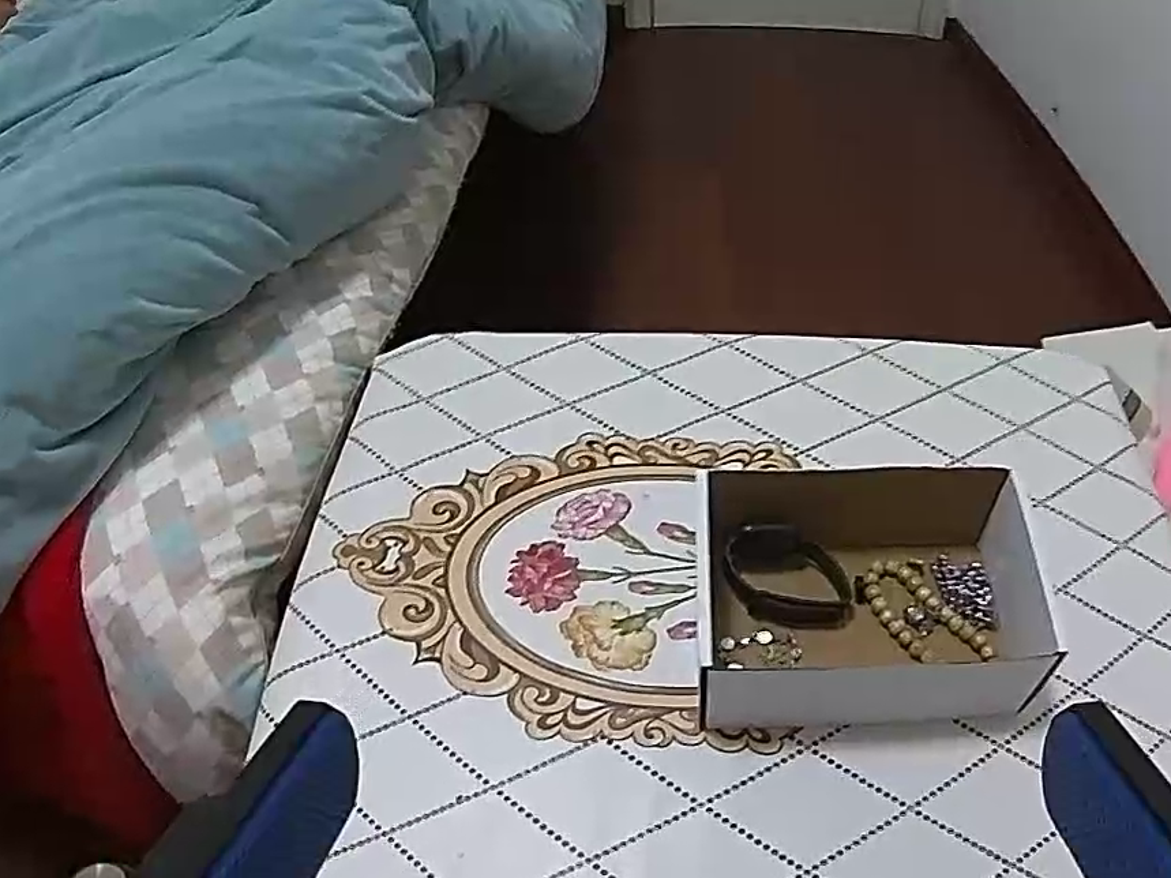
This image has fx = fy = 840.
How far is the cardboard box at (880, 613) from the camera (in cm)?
45.5
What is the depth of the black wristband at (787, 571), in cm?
46.6
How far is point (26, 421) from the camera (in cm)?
38.3
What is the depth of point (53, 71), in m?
0.791
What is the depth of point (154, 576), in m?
0.432
